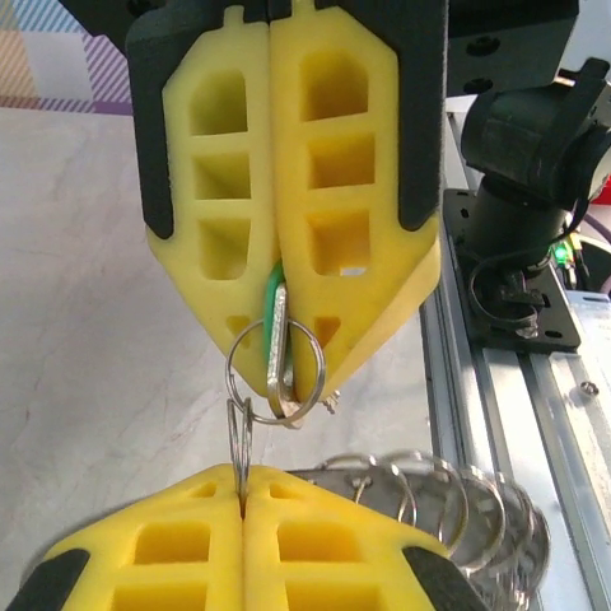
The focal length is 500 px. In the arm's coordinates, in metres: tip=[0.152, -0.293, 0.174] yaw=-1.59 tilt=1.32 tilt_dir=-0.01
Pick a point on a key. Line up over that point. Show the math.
Key: pixel (279, 334)
Spot straight below the gripper: below the image
Gap right in the image ≈ 0.006 m
Gap up in the image ≈ 0.013 m
Image right, in the arm's axes = (cos(yaw), sin(yaw)) = (cos(-1.59), sin(-1.59)) = (-0.019, -1.000)
Image up, in the arm's axes = (-sin(yaw), cos(yaw)) = (1.000, -0.019)
Move = gap right × image right + gap up × image up = 0.006 × (-0.019, -1.000) + 0.013 × (1.000, -0.019) = (0.013, -0.006) m
Target = tip + move = (0.152, -0.293) + (0.013, -0.006) = (0.165, -0.299) m
Length of the move = √(0.013² + (-0.006)²) = 0.014 m
Lined up before moving (within 0.02 m)? 0.014 < 0.02, so yes
